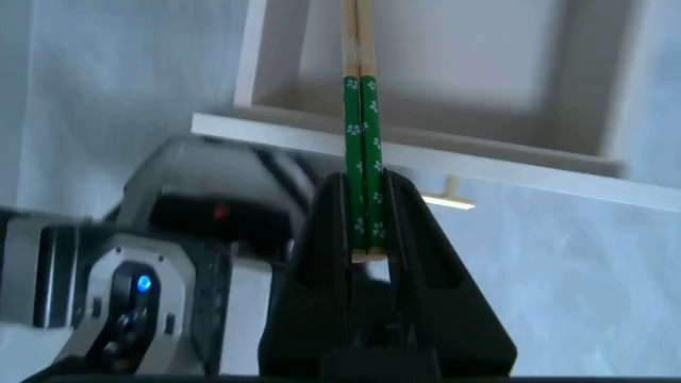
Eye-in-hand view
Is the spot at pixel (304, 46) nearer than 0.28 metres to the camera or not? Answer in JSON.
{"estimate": false}
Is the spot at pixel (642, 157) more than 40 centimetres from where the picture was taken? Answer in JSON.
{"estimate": true}
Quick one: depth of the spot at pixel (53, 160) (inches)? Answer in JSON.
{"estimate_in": 40.1}
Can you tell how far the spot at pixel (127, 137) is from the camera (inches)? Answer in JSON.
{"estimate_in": 37.8}
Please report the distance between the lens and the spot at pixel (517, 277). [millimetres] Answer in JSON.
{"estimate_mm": 744}
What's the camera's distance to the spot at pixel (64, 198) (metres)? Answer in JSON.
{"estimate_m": 1.041}
